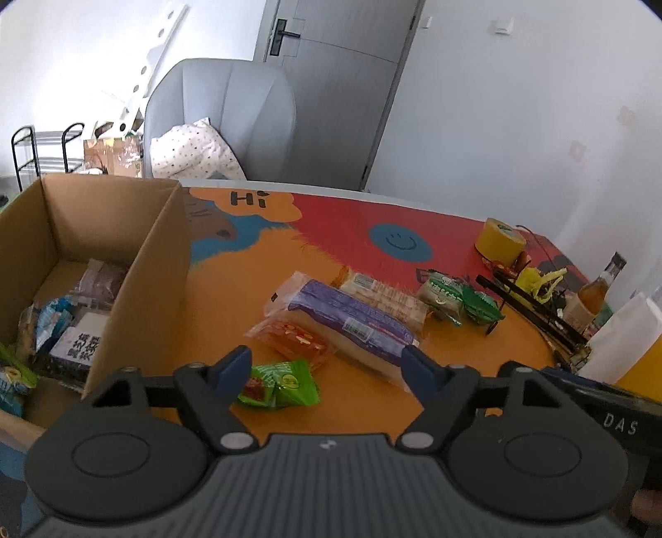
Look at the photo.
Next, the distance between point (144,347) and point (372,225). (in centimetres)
35.3 cm.
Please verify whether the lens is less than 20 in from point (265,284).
Yes.
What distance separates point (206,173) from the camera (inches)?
32.5 in.
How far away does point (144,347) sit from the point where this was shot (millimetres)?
149 mm.
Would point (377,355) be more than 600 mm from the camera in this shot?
No.
